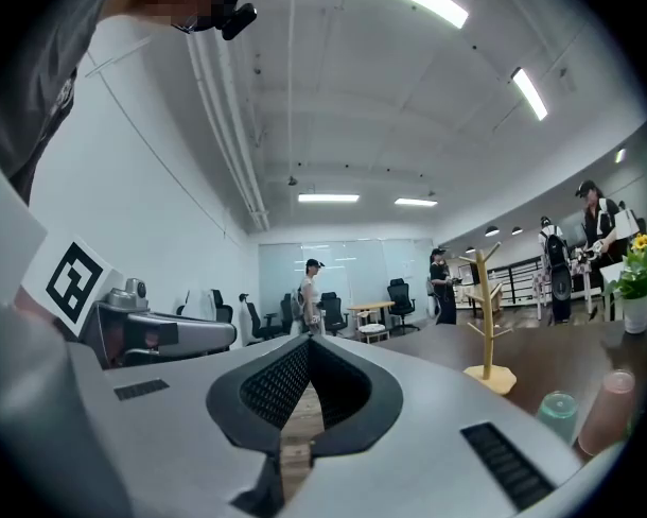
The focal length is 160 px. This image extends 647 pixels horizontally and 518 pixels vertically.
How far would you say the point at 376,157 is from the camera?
302.8 centimetres

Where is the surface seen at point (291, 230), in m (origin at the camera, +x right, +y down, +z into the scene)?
(-0.810, -0.706, 3.906)

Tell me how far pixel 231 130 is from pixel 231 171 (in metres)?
0.579

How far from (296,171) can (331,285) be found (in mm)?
2703

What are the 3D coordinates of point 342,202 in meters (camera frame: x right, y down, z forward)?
(0.530, -1.589, 4.315)

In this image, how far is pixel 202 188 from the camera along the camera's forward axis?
1598mm

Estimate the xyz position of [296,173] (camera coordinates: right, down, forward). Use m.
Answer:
(-0.569, -1.843, 3.150)

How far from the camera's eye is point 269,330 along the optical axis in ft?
9.608

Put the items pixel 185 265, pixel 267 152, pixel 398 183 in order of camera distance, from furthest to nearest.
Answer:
pixel 398 183
pixel 267 152
pixel 185 265

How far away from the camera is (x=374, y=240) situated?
13.932 ft

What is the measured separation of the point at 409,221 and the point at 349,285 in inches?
112.09

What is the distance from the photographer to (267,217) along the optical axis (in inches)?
152.41

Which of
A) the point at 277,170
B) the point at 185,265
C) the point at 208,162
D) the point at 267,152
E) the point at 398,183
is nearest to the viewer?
the point at 185,265

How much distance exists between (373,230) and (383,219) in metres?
0.535

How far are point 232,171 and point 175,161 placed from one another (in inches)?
32.39

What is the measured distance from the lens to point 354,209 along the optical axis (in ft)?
14.261

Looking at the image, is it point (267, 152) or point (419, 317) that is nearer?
point (267, 152)

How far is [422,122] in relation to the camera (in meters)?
2.120

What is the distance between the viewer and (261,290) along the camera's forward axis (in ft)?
11.430

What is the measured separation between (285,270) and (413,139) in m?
3.958

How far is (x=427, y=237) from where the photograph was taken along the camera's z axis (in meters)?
4.588

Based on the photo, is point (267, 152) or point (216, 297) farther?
point (267, 152)
